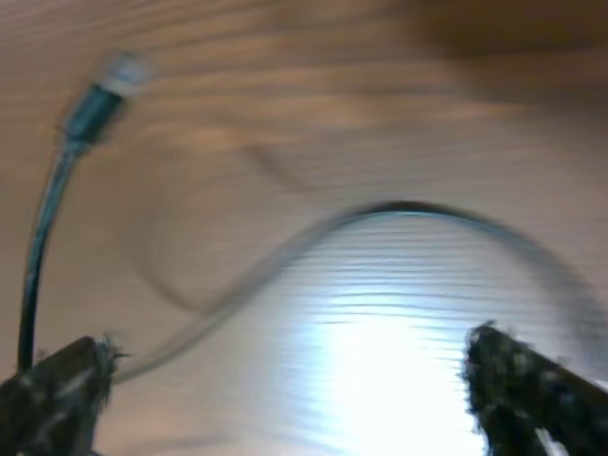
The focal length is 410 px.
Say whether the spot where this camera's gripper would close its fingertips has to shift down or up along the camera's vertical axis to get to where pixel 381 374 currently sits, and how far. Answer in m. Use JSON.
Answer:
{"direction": "down", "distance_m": 0.042}

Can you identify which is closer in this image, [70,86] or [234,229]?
[234,229]

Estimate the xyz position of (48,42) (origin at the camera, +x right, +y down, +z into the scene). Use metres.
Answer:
(-0.171, -0.124, 0.261)

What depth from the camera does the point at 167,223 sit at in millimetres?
250

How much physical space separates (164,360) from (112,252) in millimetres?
80

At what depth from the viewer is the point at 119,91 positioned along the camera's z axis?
0.247 m

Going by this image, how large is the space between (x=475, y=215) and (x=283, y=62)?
4.72 inches

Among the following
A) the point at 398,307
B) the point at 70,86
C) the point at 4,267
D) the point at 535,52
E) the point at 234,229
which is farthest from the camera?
the point at 4,267

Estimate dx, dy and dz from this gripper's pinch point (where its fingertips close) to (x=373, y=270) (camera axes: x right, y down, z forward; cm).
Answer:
(4.1, -1.3, 11.5)

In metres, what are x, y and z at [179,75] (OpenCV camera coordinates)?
(-0.072, -0.088, 0.231)

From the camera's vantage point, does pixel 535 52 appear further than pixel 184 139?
No

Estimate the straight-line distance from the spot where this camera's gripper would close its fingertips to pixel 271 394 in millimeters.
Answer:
161

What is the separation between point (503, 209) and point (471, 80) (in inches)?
2.29

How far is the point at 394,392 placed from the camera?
0.709 ft

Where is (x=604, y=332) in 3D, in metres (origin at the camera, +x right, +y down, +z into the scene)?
(0.126, 0.044, 0.180)

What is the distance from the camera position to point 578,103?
0.562ft

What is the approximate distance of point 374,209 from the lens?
0.206m

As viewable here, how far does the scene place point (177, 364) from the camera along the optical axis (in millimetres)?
264

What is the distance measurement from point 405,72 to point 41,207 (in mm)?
263

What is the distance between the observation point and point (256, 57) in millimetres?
214

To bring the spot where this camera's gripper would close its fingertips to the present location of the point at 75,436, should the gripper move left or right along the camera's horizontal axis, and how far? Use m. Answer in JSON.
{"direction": "left", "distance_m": 0.041}

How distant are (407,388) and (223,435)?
0.124m

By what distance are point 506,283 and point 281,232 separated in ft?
0.363

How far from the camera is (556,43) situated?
170 mm

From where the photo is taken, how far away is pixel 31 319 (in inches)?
12.17

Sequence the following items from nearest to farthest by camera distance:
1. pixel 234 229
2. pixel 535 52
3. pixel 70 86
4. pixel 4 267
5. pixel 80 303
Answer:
pixel 535 52 < pixel 234 229 < pixel 70 86 < pixel 80 303 < pixel 4 267

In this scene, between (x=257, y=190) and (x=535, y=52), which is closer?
(x=535, y=52)
